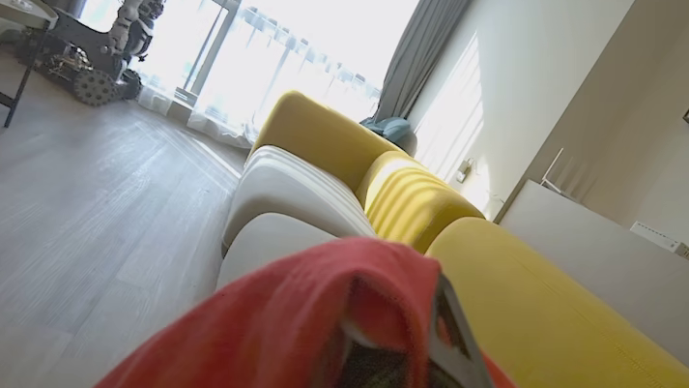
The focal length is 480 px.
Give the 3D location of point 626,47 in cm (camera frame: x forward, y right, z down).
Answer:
(191.6, 119.2, -62.2)

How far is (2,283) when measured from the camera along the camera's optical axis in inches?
50.30

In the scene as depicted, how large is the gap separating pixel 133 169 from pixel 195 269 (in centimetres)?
85.4

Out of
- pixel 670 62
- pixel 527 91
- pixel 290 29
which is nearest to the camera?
pixel 670 62

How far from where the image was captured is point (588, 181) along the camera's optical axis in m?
1.998

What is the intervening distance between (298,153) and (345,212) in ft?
3.191

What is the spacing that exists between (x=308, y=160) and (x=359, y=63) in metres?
1.335

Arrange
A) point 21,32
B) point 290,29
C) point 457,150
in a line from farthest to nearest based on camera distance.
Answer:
point 290,29, point 21,32, point 457,150

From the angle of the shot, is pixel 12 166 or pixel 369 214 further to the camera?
pixel 369 214

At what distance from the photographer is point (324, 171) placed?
2.745 meters

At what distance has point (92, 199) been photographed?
76.11 inches

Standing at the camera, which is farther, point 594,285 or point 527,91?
point 527,91

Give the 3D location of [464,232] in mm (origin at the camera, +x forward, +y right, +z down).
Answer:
(1595, 406, 133)

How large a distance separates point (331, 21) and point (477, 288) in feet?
9.809

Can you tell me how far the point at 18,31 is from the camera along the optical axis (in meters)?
3.170

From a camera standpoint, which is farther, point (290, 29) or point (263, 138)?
point (290, 29)

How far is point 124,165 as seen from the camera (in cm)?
241.0

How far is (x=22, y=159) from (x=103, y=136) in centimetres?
73.8

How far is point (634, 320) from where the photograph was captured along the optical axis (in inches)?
45.44

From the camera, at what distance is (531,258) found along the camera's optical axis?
1322mm

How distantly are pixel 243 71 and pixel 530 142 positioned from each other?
2.461m

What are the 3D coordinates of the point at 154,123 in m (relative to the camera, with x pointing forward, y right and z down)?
(3.430, -1.254, -0.465)

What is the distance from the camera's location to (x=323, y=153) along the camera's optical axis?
2901 mm
